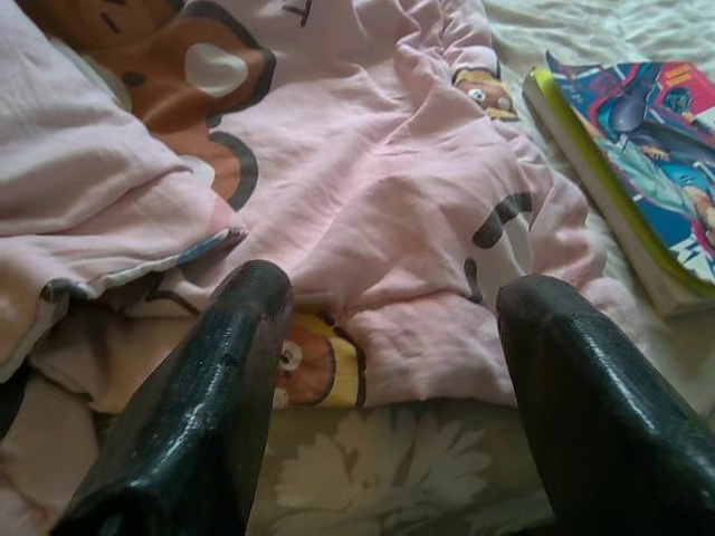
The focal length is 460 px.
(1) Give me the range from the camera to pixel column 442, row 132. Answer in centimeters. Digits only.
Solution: 27.9
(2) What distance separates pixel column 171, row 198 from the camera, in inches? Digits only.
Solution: 8.4
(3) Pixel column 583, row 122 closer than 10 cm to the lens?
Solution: no
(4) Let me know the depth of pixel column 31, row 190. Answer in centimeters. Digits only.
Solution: 18.6
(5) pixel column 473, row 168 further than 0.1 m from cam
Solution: yes
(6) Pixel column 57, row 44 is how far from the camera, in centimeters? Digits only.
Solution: 26.0
